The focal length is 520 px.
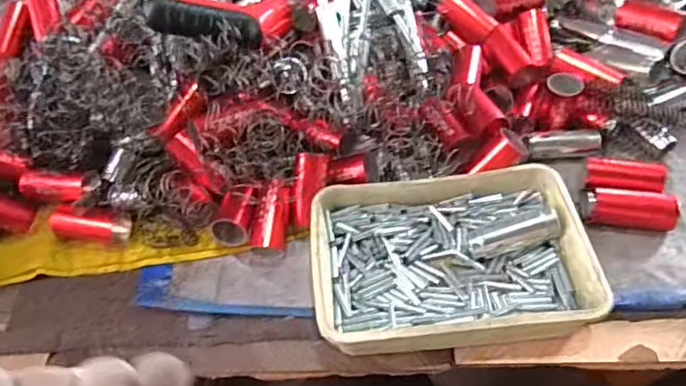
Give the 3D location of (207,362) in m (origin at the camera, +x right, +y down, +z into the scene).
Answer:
(-0.102, 0.127, 0.395)

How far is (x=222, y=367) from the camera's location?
394 mm

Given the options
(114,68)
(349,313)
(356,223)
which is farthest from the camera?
(114,68)

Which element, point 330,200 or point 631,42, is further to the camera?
point 631,42

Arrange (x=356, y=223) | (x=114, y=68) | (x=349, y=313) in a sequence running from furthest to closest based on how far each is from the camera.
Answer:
(x=114, y=68)
(x=356, y=223)
(x=349, y=313)

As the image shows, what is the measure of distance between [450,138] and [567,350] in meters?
0.19

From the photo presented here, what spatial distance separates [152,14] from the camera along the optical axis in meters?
0.47

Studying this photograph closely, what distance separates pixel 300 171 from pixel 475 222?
0.15 meters

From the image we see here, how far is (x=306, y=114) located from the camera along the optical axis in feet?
1.52

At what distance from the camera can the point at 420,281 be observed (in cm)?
40.8

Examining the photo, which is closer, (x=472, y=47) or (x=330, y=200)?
(x=330, y=200)

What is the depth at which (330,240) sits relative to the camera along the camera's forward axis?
42.5cm

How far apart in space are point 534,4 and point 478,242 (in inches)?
11.29

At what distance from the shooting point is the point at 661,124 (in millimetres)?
466

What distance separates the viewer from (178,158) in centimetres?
46.4

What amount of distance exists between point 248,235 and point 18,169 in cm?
22.9

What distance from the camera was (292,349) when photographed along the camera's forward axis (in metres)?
0.39

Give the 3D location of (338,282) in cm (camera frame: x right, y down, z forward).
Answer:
(-0.3, 7.0, 40.7)

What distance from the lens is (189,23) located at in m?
0.47

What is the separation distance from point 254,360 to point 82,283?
0.17 meters

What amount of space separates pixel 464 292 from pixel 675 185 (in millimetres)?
223

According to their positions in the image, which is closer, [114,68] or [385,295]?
[385,295]

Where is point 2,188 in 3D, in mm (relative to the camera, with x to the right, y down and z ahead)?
(-331, -5, 509)
